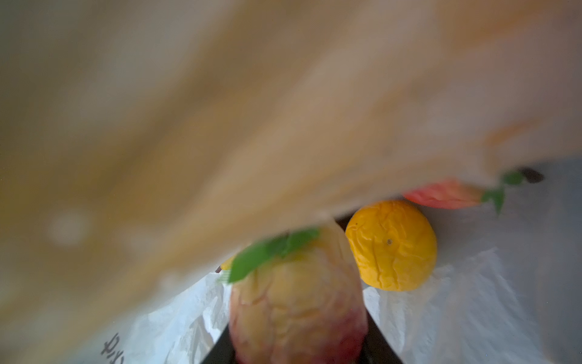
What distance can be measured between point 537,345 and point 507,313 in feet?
0.063

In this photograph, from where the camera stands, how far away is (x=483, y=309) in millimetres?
149

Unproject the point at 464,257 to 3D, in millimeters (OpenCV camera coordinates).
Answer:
(123, 57, 150)

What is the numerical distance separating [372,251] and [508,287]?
3.35 inches

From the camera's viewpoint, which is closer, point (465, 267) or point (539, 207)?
point (539, 207)

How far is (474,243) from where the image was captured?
14.2 centimetres

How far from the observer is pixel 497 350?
149 millimetres

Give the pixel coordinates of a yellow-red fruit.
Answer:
(299, 299)

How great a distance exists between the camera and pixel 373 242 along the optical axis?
15.2 centimetres

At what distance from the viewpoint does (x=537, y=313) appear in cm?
12.4

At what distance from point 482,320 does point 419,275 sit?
0.212ft

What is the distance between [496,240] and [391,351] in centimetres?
12.2

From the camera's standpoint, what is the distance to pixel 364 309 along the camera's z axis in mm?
72

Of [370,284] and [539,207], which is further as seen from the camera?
[370,284]

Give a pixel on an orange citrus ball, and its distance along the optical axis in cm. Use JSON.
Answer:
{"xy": [392, 246], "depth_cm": 14.6}

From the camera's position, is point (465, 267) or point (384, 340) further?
point (465, 267)

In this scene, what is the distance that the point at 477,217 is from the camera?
5.32 inches

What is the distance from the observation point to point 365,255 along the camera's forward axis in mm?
154

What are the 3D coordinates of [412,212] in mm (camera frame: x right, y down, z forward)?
(84, 26, 151)

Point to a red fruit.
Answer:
[441,193]
